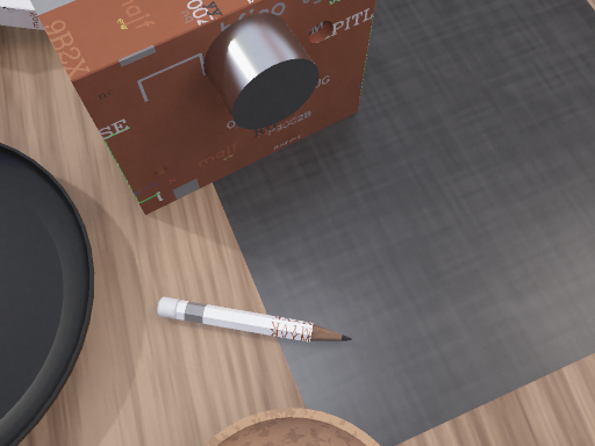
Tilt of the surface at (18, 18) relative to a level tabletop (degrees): 90
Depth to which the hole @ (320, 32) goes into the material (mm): 5
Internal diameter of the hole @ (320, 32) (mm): 12
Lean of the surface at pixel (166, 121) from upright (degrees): 0
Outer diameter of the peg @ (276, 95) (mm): 38
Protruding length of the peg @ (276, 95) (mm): 24
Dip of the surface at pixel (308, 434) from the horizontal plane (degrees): 50
